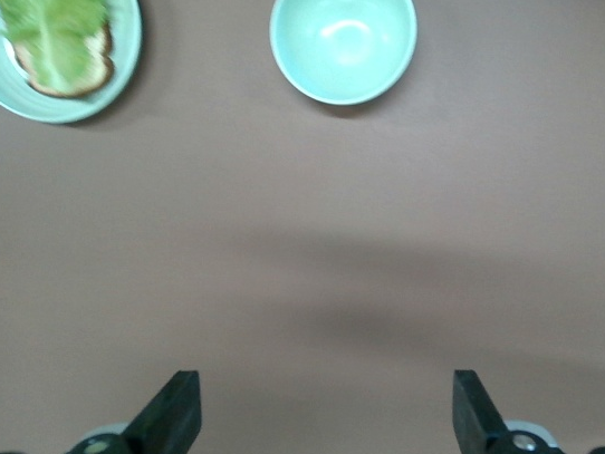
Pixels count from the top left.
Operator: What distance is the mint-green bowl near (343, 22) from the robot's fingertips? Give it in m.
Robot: About 0.374m from the mint-green bowl near (343, 22).
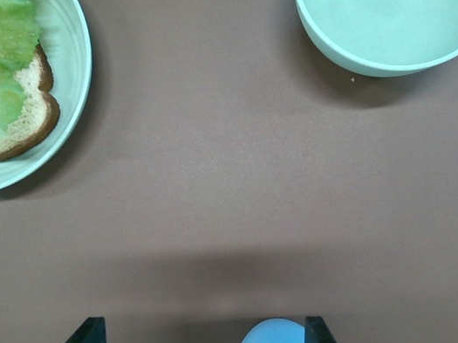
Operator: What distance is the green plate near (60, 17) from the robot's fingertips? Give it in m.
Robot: About 0.257m from the green plate near (60, 17).
